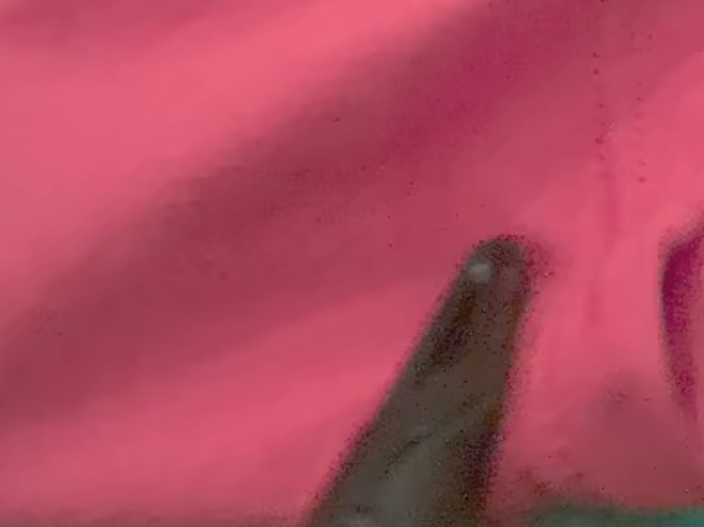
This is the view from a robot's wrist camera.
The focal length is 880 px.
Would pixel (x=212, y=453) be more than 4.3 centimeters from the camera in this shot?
yes
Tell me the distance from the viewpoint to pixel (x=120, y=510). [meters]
0.106
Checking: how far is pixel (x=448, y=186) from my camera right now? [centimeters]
10.7
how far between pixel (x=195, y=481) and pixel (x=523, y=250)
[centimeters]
4.3
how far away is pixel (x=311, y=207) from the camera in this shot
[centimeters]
10.8
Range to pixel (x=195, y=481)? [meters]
0.104
